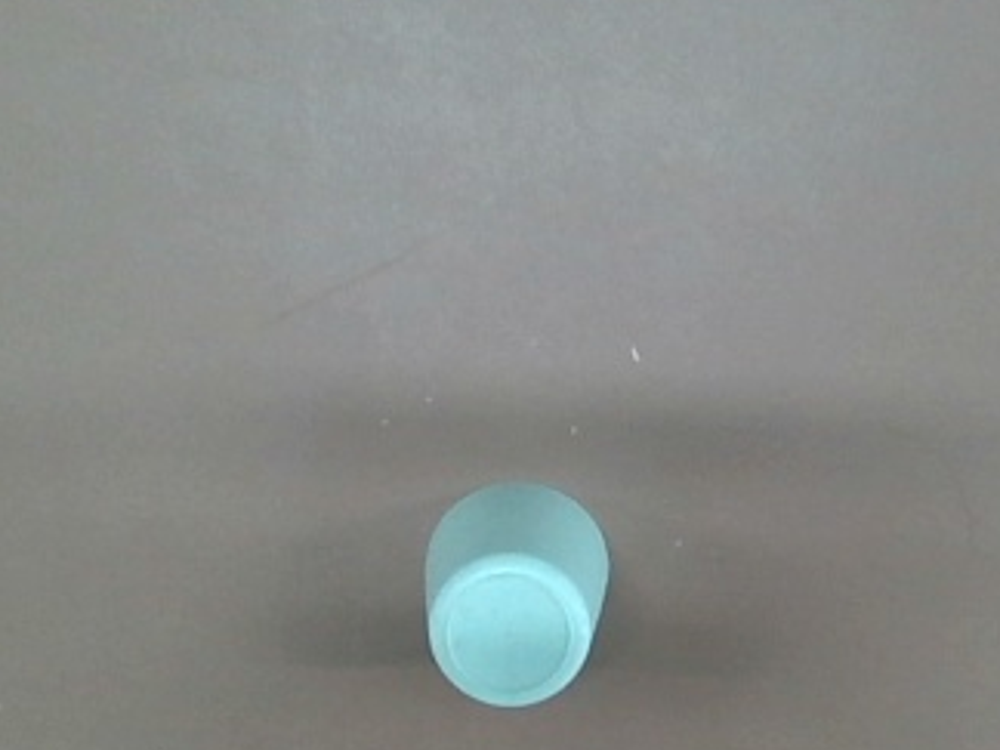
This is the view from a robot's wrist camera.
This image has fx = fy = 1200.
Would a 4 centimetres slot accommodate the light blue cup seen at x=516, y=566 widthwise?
no
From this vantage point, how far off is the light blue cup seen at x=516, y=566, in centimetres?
41.4 centimetres
